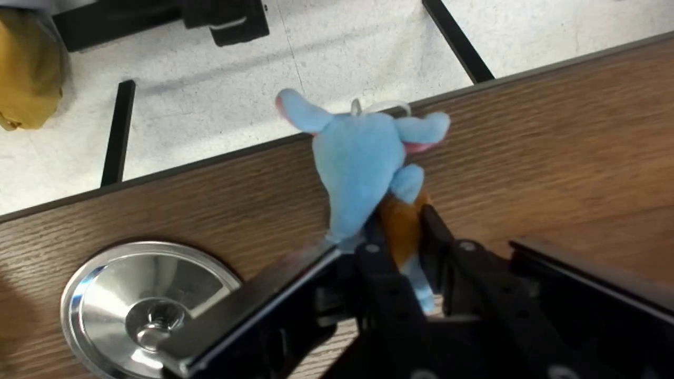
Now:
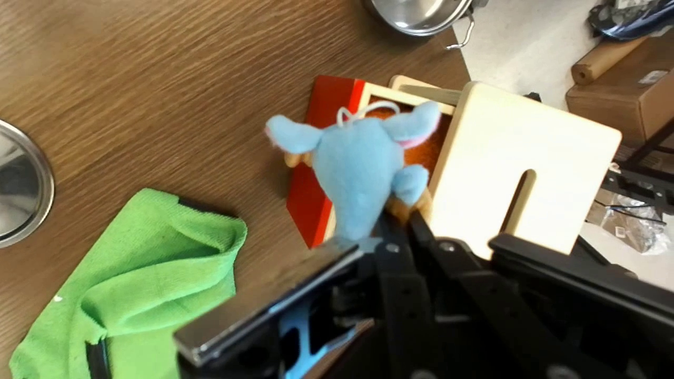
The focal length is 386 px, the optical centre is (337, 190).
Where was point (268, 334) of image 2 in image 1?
on the gripper
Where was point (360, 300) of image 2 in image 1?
on the gripper
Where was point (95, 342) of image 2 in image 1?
out of view
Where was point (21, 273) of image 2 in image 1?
out of view
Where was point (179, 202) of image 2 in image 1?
out of view
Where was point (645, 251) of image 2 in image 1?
out of view
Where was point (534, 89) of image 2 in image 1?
out of view
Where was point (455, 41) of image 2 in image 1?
out of view
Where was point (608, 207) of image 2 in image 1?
out of view
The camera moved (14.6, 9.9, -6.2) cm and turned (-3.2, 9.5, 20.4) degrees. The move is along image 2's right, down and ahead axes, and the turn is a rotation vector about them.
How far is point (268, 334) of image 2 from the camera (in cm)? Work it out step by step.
In image 1: it moves with the camera, so can't triangulate
Depth: about 9.1 cm
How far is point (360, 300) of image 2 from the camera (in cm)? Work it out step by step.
In image 1: it moves with the camera, so can't triangulate
Depth: about 12.0 cm
